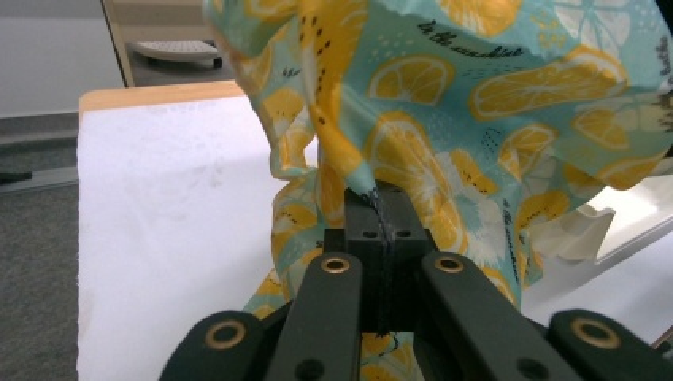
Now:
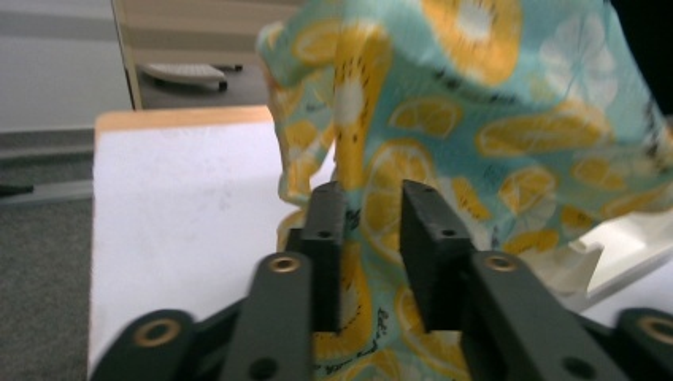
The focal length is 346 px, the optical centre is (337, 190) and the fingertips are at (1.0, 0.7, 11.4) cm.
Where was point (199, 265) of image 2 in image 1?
[190, 246]
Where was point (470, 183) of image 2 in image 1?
[470, 154]
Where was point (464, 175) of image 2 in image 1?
[462, 146]
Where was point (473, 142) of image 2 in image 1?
[467, 104]
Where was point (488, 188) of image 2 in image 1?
[487, 156]
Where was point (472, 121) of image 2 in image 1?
[466, 80]
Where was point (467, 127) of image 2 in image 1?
[460, 88]
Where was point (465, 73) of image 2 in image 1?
[461, 21]
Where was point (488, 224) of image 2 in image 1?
[497, 198]
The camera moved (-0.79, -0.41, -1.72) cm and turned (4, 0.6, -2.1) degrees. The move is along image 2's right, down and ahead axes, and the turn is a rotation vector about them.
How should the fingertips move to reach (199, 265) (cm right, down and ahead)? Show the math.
In image 1: (190, 246)
Lens distortion: small
Corrected for the turn = (190, 246) rotated by (-4, -0.6, 2.1) degrees = (181, 266)
Shift in x = 181 − 199 = -18 px
Pixels from centre = 181 − 337 = -156 px
Depth = (focal length × move right − pixels from centre × move ahead) / shift = (346 × (-0.79) − (-156) × (-1.72)) / (-18) = (-273.34 − 268.32) / (-18) = -541.66 / (-18) = 30.1 cm
Right of the camera = (x − centre x) × depth / focal length = (199 − 337) × 30.1 / 346 = -12.0 cm
Down from the camera = (y − centre y) × depth / focal length = (265 − 190) × 30.1 / 346 = 6.5 cm
From the fingertips = (right, down, depth) − fingertips = (-12.0, 6.5, 30.1) − (1.0, 0.7, 11.4) = (-13.0, 5.8, 18.7) cm
Between the fingers? no
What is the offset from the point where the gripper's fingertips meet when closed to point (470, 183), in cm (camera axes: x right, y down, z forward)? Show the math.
In image 1: (470, 154)
Lens distortion: small
Corrected for the turn = (470, 154) rotated by (-4, -0.6, 2.1) degrees = (466, 183)
Shift in x = 466 − 470 = -4 px, too small to triangulate
Estimated depth ≈ 15.5 cm
Right of the camera = (x − centre x) × depth / focal length = (470 − 337) × 15.5 / 346 = 6.0 cm
Down from the camera = (y − centre y) × depth / focal length = (183 − 190) × 15.5 / 346 = -0.3 cm
From the fingertips = (right, down, depth) − fingertips = (6.0, -0.3, 15.5) − (1.0, 0.7, 11.4) = (5.0, -1.0, 4.1) cm
Between the fingers? no
